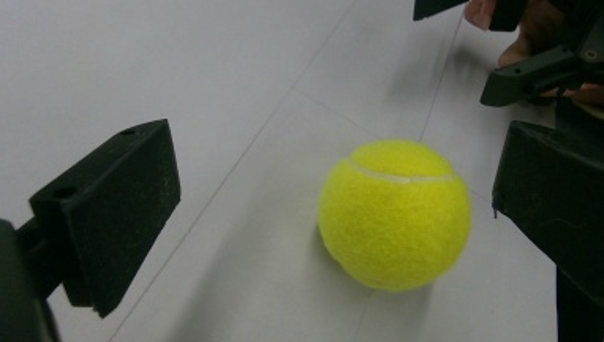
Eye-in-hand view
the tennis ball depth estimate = 12.7 cm
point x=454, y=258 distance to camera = 13.8 cm
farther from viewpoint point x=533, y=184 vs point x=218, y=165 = point x=218, y=165
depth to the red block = no red block visible
